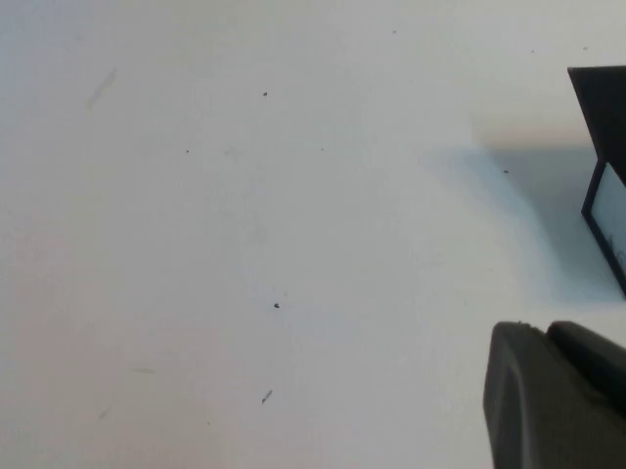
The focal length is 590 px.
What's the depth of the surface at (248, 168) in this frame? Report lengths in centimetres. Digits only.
41.3
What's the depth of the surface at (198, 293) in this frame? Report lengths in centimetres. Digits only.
33.1
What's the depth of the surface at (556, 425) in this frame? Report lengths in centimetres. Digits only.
7.2
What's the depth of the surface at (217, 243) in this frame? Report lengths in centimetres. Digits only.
35.9
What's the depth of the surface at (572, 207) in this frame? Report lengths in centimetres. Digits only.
34.8
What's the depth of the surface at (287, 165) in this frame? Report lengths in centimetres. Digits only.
41.0
